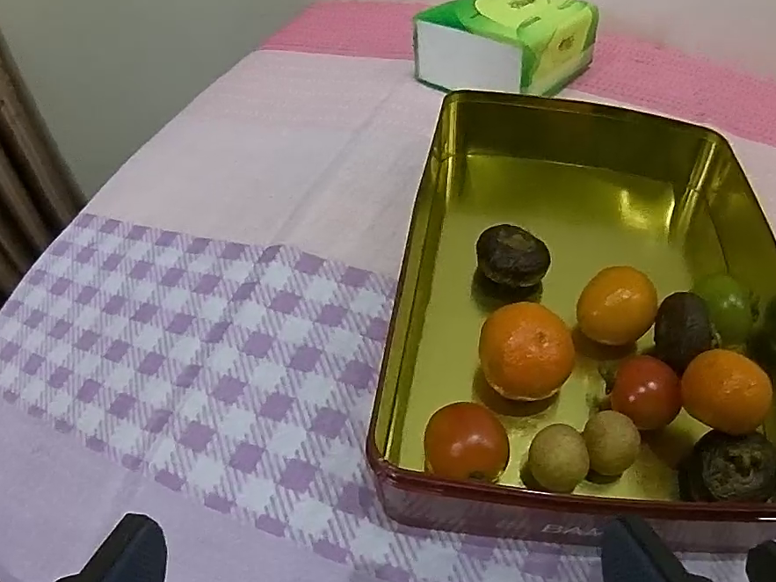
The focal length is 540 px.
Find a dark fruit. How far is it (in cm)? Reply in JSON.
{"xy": [511, 257], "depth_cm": 24.3}
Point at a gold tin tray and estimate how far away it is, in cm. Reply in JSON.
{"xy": [608, 185], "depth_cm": 30.1}
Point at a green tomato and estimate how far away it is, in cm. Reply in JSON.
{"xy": [730, 304], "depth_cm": 21.2}
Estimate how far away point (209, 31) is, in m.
0.600
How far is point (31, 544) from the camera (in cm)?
20.5
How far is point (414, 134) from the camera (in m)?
0.342
